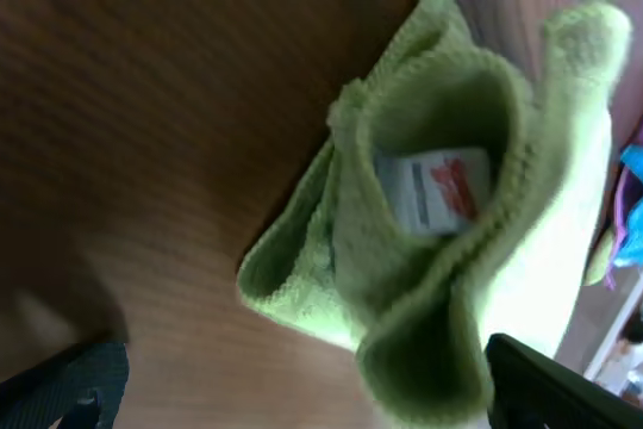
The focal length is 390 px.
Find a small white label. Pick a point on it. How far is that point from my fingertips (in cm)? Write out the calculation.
Where the fingertips would meet: pixel (295, 352), depth: about 9.5 cm
Small white label: pixel (435, 182), depth: about 9.2 cm
Forward = object depth - fingertip depth = 9.2 - 9.5 = -0.3 cm
Right of the fingertips: about 3.3 cm
Down from the fingertips: about -4.1 cm
Straight-line distance = sqrt(forward^2 + right^2 + down^2) = sqrt((-0.3)^2 + 3.3^2 + (-4.1)^2) = 5.3 cm
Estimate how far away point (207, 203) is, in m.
0.103
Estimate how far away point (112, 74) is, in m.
0.078
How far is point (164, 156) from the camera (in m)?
0.091
